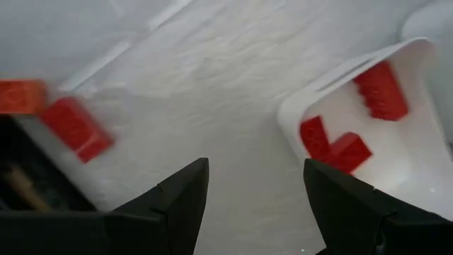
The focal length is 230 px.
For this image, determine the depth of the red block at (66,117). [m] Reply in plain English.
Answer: The range from the camera to the red block at (66,117) is 0.23 m.
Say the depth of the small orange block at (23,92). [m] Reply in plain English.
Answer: The small orange block at (23,92) appears at a camera distance of 0.22 m.
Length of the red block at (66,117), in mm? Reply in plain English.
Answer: The longest visible dimension of the red block at (66,117) is 65 mm.
